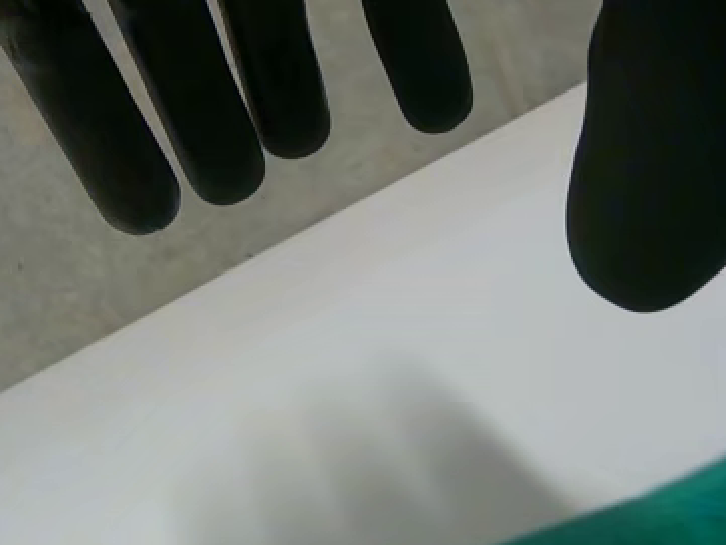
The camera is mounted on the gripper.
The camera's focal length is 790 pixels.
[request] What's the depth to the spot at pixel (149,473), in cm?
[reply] approximately 30.9 centimetres
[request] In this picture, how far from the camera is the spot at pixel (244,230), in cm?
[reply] approximately 54.6 centimetres
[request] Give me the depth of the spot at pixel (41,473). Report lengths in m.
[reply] approximately 0.361 metres
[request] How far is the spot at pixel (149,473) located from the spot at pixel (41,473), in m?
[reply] approximately 0.084 metres
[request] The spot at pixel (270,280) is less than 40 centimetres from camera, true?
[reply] no
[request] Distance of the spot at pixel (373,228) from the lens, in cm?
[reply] approximately 48.3 centimetres
